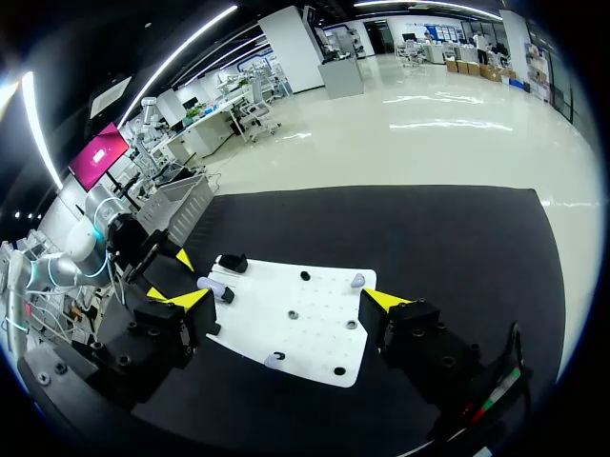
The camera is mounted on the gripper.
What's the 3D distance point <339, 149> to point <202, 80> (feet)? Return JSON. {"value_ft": 18.6}
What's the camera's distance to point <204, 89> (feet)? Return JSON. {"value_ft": 15.8}
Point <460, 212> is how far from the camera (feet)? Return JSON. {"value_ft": 0.8}
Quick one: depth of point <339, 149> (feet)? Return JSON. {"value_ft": 6.4}
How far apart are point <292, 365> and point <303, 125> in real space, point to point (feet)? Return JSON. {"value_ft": 10.0}
